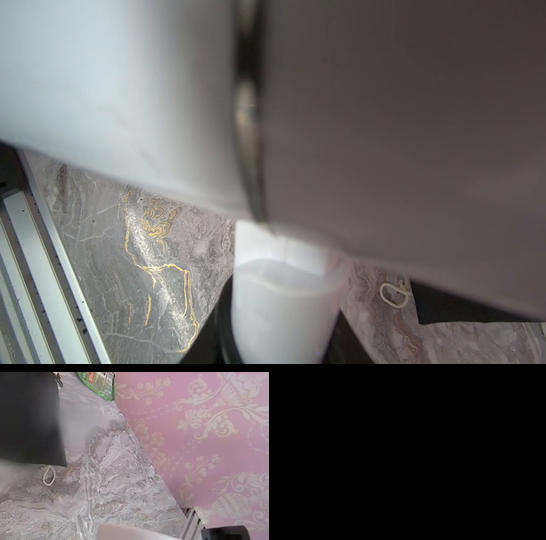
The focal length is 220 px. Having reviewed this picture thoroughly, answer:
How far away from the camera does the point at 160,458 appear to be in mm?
836

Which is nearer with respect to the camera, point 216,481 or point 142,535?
point 142,535

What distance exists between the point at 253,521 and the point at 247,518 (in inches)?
0.60

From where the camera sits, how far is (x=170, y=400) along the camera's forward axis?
0.77 m

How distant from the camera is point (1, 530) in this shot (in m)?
0.31

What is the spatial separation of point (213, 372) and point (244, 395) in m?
0.09

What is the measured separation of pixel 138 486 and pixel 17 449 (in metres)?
0.37

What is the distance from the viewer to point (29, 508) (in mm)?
362

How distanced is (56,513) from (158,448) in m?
0.49

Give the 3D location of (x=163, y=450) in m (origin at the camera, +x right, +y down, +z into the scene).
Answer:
(0.084, -0.017, 0.823)

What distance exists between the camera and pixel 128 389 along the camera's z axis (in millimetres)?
800

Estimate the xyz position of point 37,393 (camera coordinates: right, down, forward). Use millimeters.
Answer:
(-212, -130, 462)

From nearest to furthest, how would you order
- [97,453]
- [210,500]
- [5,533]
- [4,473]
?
[5,533] < [4,473] < [97,453] < [210,500]

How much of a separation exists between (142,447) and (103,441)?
25.5cm

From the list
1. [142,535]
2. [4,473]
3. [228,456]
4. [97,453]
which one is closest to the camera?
[142,535]

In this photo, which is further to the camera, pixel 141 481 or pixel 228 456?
pixel 228 456

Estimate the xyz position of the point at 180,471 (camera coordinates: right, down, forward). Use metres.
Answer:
(0.138, 0.049, 0.825)

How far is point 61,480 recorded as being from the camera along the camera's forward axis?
447mm

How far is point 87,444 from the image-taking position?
0.56 m

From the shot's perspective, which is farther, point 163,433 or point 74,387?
point 163,433

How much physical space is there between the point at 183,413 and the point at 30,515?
1.828ft

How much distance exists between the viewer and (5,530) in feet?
1.03

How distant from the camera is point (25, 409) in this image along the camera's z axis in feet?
1.38
